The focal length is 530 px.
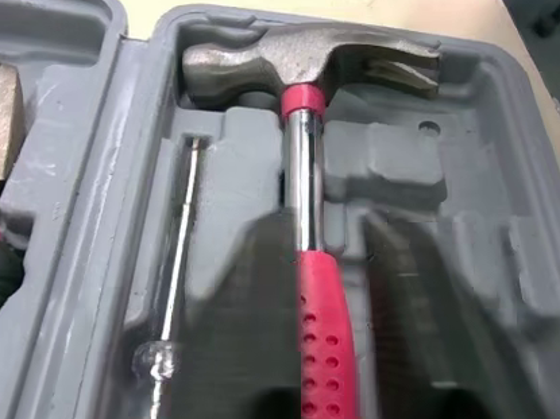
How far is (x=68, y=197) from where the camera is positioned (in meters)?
0.125

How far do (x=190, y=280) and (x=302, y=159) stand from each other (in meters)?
0.042

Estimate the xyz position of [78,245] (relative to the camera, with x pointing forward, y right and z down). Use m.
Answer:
(0.118, -0.044, 0.008)

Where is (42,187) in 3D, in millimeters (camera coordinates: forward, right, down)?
(127, -56, -5)

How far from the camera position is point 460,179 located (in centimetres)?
15.7

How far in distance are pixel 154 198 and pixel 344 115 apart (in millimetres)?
71

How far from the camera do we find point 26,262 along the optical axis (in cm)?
11.6

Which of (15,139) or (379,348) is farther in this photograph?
(15,139)

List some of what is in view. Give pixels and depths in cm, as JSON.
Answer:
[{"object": "pink-handled hammer", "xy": [321, 367], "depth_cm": 9.3}, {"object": "thin screwdriver", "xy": [177, 271], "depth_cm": 12.4}]

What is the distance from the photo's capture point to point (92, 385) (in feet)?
0.327

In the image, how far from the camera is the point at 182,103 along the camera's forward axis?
0.163m

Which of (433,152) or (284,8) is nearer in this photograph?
(433,152)

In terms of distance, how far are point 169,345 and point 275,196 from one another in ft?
0.150

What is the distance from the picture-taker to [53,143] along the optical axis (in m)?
0.136

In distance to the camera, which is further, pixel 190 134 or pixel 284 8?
pixel 284 8

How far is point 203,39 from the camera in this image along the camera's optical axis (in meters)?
0.166

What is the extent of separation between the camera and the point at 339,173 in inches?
5.60

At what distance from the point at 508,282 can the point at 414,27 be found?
0.461 ft
